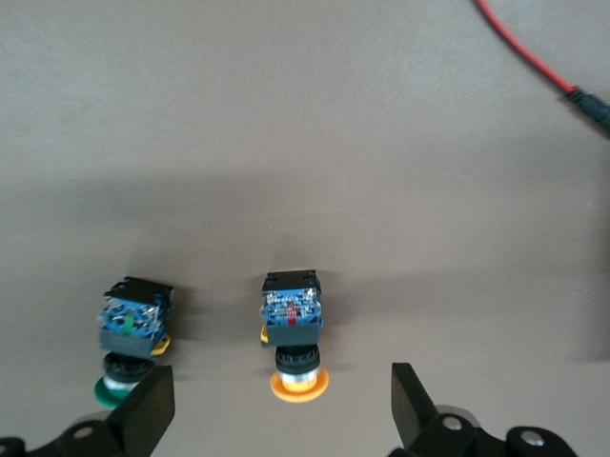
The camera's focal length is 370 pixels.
range to point 208,193 (centimeters) ... 22.8
point 479,211 distance from viewpoint (centimeters) ... 23.1
depth reading for point 351,322 (centimeters) ... 25.6
point 584,34 camera range (centimeters) ... 20.1
estimated 3D distance, point 196,147 to point 208,193 (centimeters) ... 2.9
point 2,184 depth (from camera) (centimeters) ... 22.5
